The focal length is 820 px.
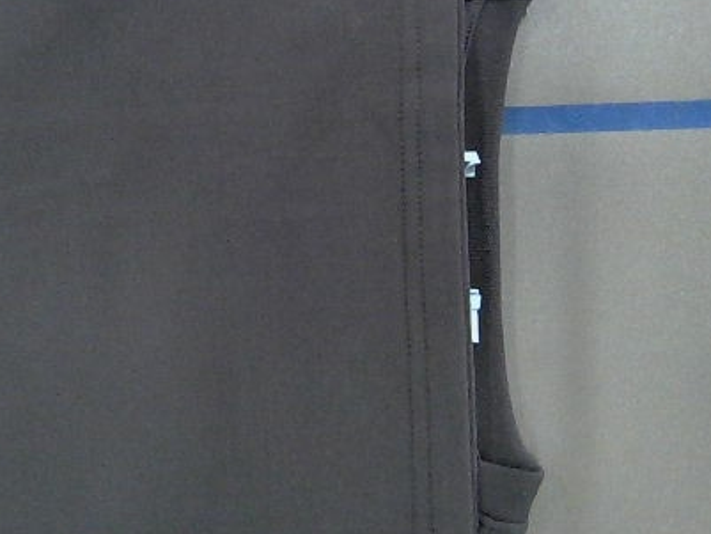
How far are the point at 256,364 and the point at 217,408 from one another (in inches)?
0.86

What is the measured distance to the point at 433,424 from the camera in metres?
0.29

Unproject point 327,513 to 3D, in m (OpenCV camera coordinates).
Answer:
(-0.010, 0.088, 0.295)

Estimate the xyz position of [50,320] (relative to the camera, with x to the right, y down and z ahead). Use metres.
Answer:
(-0.116, 0.020, 0.305)

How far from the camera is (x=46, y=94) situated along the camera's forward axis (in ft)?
1.02

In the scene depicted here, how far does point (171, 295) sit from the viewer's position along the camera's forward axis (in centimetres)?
30.2

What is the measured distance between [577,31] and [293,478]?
189 mm

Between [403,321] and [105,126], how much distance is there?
0.14 metres

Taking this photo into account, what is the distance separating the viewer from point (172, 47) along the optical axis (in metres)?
0.31

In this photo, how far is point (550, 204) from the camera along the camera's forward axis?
297 millimetres

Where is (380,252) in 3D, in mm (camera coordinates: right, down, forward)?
(9, -5, 298)

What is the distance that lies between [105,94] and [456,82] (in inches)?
5.25

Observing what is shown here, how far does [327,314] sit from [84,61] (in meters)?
0.14

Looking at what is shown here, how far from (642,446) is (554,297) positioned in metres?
0.06

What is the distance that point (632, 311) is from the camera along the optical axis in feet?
0.96

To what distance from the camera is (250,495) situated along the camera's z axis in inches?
11.70

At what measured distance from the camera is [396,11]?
299 mm

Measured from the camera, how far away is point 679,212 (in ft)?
0.96
